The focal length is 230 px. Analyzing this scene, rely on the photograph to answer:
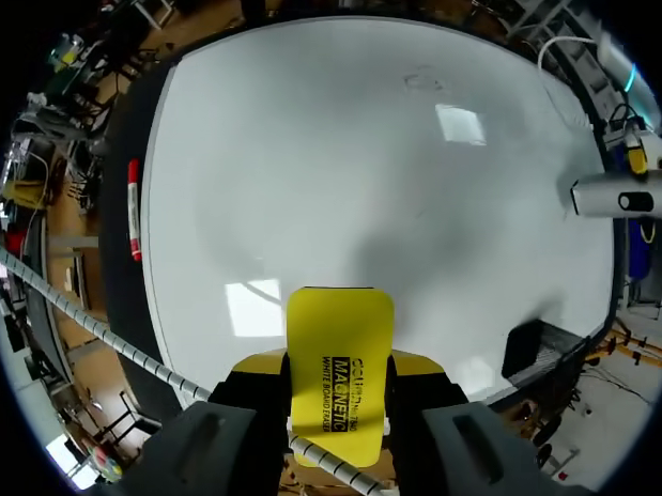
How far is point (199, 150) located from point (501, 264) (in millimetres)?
370

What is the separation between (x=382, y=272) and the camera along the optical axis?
20.7cm

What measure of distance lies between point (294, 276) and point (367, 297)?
127 mm

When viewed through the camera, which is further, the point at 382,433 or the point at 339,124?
the point at 339,124

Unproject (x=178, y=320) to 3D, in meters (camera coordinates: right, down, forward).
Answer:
(-0.183, 0.084, 0.214)

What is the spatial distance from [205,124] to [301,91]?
4.72 inches

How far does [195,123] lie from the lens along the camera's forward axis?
21.3 cm

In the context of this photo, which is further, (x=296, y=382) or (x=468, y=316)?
(x=468, y=316)

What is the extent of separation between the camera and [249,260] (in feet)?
0.690

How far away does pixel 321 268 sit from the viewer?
8.21 inches

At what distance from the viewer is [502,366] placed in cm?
20.3

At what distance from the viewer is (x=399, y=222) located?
20.6 cm

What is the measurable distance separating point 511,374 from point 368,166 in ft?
1.053

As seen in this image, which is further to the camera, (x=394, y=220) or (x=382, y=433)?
(x=394, y=220)

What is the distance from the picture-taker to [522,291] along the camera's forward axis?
0.660 feet

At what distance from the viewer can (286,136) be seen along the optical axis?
0.209 metres

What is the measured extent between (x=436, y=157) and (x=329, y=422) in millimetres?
241

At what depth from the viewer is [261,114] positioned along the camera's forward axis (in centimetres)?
21.0

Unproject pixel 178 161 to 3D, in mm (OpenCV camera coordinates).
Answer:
(-186, -105, 213)

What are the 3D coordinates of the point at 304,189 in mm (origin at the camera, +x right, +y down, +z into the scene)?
(-25, -55, 208)

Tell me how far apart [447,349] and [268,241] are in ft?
0.722
